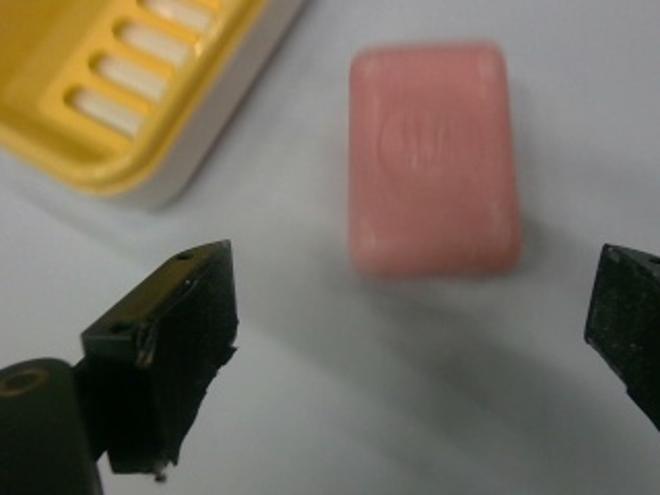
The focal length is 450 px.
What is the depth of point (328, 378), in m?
0.16
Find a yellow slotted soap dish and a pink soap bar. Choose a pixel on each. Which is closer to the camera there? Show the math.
Yellow slotted soap dish: at (93, 93), depth ≈ 17.4 cm
Pink soap bar: at (434, 159), depth ≈ 13.9 cm
Compare the depths: 13.9 < 17.4
Closer to the camera: pink soap bar
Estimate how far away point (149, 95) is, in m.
0.17
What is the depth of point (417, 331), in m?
0.16
